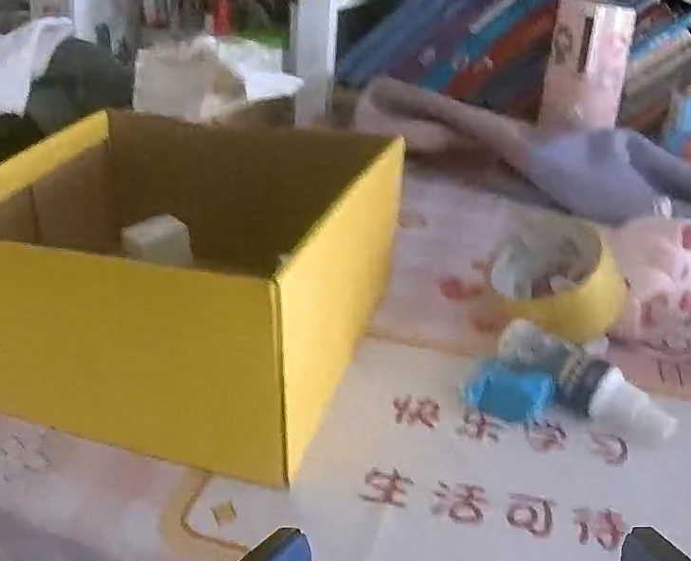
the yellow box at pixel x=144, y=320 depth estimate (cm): 31.0
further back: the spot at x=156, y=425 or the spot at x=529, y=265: spot at x=529, y=265
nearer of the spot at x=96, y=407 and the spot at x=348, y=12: spot at x=96, y=407
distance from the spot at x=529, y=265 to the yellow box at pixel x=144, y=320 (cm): 28.6
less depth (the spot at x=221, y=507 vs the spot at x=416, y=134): spot at x=221, y=507
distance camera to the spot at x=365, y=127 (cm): 69.0
